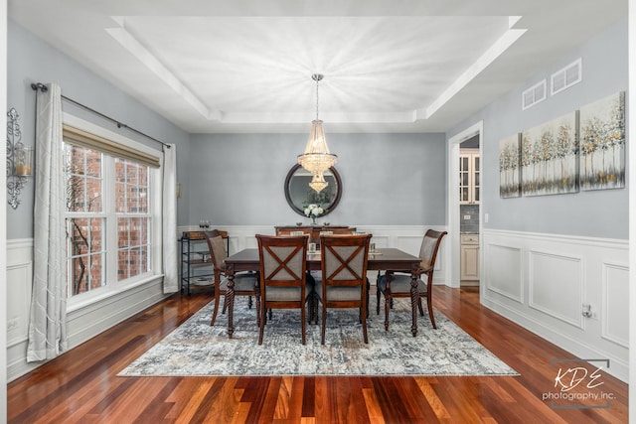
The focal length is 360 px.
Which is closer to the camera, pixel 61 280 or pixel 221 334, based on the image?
pixel 61 280

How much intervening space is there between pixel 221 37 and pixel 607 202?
324 cm

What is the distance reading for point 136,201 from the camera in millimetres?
4418

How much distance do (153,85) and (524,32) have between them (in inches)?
134

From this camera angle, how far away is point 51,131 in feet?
8.82

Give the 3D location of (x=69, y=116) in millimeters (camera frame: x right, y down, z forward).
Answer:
(-2071, -794, 2998)

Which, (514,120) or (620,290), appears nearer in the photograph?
(620,290)

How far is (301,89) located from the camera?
427cm

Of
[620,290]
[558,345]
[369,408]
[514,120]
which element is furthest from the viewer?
[514,120]

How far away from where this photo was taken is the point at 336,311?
4199mm

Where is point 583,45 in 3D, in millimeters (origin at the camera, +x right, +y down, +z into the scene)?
(2095, -1316, 2840)

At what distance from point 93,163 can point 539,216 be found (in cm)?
438

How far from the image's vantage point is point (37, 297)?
8.57ft

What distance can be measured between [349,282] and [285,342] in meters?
0.77

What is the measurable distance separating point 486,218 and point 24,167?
4.62 metres

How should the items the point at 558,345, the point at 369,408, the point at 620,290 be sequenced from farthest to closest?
the point at 558,345
the point at 620,290
the point at 369,408

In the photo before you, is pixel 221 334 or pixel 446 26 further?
pixel 221 334

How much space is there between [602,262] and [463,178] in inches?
138

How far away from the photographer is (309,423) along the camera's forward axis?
196 centimetres

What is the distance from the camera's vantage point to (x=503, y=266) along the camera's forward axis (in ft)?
13.4

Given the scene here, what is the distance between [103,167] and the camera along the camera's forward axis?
3719mm

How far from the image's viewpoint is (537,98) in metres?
3.46

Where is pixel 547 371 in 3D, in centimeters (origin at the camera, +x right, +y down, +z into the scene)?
(165, 115, 259)
